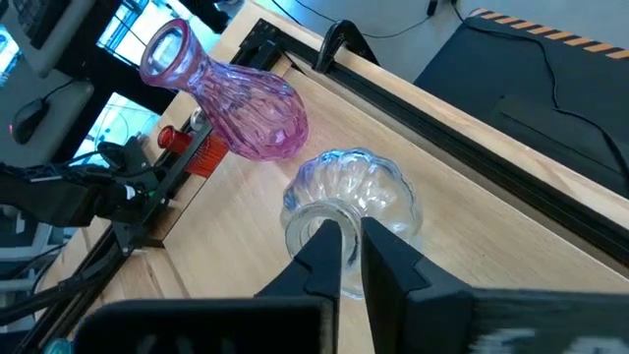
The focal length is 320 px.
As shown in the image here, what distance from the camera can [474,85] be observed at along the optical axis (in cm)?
118.9

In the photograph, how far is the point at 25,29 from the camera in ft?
2.252

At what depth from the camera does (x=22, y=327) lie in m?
0.623

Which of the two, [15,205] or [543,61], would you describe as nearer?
[15,205]

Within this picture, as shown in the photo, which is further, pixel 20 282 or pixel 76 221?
pixel 20 282

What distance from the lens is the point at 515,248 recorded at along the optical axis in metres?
0.155

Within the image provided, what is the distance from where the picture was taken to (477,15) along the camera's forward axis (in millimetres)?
1271

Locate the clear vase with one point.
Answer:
[343,192]

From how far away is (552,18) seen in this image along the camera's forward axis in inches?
44.44

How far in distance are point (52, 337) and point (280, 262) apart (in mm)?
625

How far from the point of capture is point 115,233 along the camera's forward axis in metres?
0.547

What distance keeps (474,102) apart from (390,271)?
126.1cm

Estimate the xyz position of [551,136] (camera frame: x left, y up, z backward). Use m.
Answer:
(-0.442, 0.079, -0.605)

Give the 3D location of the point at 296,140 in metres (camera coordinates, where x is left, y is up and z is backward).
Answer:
(0.017, 0.026, -0.222)

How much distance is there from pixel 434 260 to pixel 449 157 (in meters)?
0.181

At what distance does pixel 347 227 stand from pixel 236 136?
11.5 centimetres

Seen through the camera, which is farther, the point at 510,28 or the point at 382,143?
the point at 510,28

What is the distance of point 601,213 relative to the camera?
25.2cm
